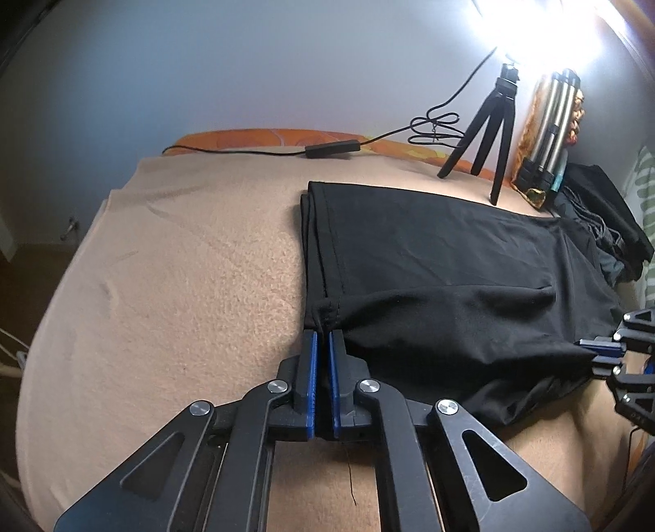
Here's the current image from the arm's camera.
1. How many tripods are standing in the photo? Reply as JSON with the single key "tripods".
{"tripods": 1}
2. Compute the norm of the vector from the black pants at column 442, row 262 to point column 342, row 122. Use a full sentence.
Between the black pants at column 442, row 262 and point column 342, row 122, the distance is 0.291 m.
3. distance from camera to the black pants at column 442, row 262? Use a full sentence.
The distance from the camera to the black pants at column 442, row 262 is 0.182 m.
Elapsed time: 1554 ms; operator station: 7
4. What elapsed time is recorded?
The recorded elapsed time is 1554 ms.
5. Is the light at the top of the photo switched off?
No, it's shining brightly.
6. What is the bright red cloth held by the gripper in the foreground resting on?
The cloth held by the gripper is black, not bright red, and it rests on a tan covering.
